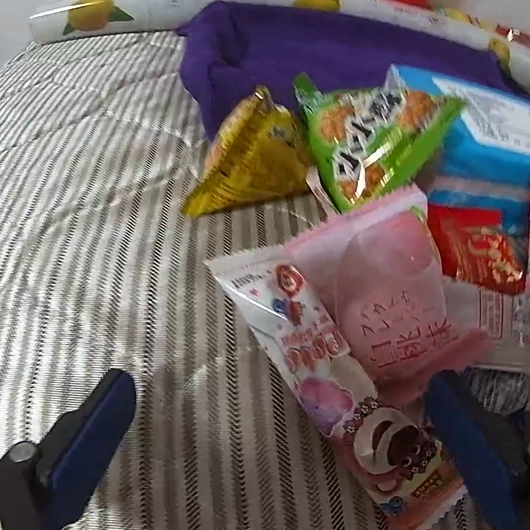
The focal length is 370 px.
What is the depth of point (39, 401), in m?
0.112
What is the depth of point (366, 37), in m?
0.346
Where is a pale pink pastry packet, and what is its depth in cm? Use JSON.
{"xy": [371, 262], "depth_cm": 12.1}
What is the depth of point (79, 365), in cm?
12.4
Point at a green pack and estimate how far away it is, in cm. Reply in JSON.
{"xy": [371, 139], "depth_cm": 14.0}
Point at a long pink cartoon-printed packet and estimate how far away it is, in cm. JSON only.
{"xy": [401, 464], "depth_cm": 10.2}
